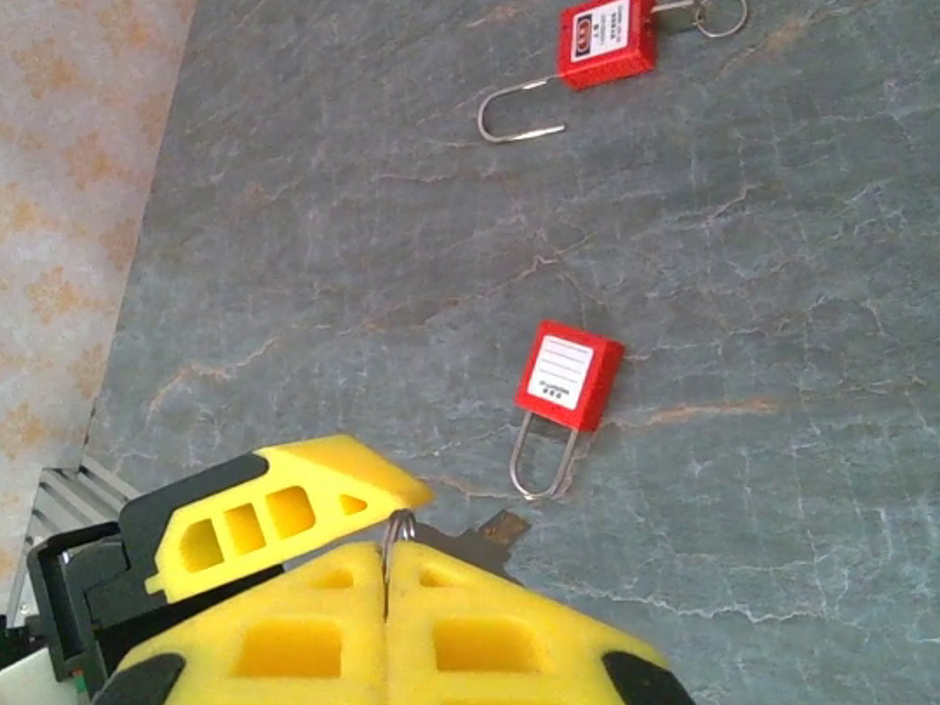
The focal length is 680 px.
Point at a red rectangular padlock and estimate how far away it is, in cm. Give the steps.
Position in the image: (610, 39)
Edges: (560, 50), (652, 24)
Size in pixels = √((652 - 560)² + (50 - 24)²) = 96 px
Real size ≈ 4.6 cm
Depth = focal length · real size / size in pixels = 680 · 4.6 / 96 = 32.6 cm
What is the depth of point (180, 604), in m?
0.172
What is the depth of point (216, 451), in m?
0.523
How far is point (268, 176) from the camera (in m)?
0.538
